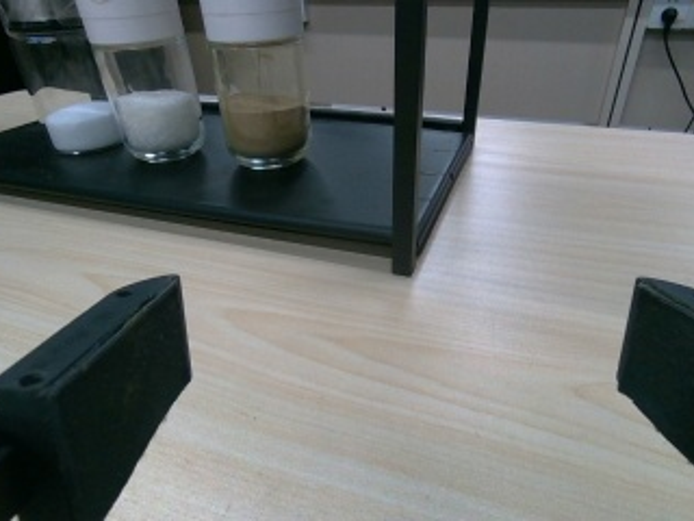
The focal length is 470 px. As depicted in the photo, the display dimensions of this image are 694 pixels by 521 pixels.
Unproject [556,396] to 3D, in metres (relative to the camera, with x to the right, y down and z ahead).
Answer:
(0.075, 0.049, 0.166)

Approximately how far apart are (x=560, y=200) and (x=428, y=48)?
140.5 centimetres

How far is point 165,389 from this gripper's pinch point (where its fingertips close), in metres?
0.05

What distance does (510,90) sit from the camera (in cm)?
151.4

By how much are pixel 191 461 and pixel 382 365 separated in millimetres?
74

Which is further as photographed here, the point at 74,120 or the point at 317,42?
the point at 317,42

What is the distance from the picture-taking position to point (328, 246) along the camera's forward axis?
0.849 ft

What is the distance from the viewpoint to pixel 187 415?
16.6cm

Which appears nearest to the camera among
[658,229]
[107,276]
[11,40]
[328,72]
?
[107,276]

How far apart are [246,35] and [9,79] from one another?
43.84 inches

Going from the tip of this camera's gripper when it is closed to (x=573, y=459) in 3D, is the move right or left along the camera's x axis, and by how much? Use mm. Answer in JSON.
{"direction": "right", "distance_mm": 60}

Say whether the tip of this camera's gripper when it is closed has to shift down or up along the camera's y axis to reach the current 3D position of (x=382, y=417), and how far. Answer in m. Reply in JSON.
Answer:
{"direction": "down", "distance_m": 0.046}

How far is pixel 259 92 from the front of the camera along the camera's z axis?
290 millimetres

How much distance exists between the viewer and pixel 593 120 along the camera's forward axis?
1472 millimetres

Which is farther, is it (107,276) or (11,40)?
(11,40)

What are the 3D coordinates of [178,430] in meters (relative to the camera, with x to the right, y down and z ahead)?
(-0.057, 0.058, 0.160)

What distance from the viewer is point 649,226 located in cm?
26.8

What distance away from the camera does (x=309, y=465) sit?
0.15 m

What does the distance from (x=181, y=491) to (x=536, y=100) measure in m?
1.62

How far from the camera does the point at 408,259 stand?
0.23 m

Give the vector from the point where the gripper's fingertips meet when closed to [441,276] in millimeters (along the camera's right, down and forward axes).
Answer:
(35, -1, 119)

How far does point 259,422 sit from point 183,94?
0.25 meters

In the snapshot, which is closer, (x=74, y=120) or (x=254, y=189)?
(x=254, y=189)

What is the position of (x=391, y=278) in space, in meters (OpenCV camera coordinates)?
(0.022, 0.009, 0.231)

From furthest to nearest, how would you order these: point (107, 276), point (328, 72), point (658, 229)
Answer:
point (328, 72), point (658, 229), point (107, 276)

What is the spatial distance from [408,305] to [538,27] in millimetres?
1478

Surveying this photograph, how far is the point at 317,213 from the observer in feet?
0.88
